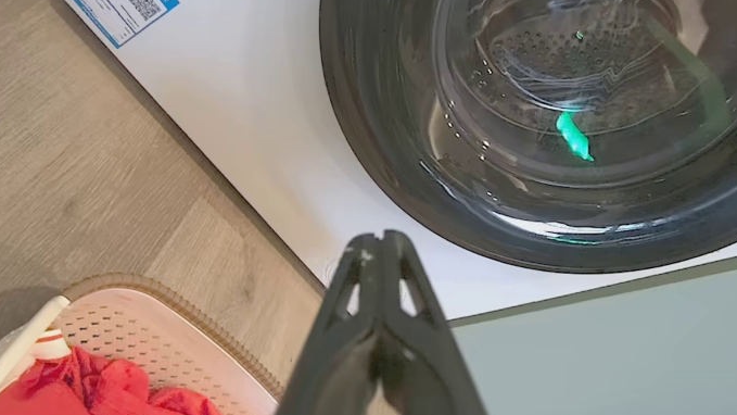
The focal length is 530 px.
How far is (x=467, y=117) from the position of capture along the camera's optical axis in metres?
0.527

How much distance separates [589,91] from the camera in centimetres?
49.9

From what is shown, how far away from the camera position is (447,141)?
0.534 m

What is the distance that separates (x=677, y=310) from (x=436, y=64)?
0.464m

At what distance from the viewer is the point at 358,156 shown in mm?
553

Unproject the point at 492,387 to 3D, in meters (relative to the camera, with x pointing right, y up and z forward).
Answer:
(0.208, -0.301, 0.895)

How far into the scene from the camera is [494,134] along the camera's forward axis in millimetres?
537

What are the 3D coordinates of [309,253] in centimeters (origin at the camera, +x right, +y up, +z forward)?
(-8.0, -6.3, 74.0)

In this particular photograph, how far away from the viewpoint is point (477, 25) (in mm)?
481

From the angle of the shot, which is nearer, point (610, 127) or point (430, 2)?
point (430, 2)

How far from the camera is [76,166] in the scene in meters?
0.551

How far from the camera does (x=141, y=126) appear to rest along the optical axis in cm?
62.7

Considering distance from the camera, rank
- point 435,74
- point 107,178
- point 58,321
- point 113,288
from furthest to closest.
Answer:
point 107,178, point 435,74, point 58,321, point 113,288

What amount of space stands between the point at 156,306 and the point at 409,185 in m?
0.267

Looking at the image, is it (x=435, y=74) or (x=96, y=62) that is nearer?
(x=435, y=74)

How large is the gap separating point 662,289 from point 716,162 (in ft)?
0.732

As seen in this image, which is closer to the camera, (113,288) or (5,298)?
(113,288)

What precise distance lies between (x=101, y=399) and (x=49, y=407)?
0.041 metres

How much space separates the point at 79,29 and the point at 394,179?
15.48 inches

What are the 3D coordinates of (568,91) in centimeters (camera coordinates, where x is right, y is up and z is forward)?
(19.5, 11.3, 50.5)

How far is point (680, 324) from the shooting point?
0.688 m

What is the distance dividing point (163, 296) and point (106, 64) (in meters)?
0.335

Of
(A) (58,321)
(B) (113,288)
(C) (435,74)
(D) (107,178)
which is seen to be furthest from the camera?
(D) (107,178)
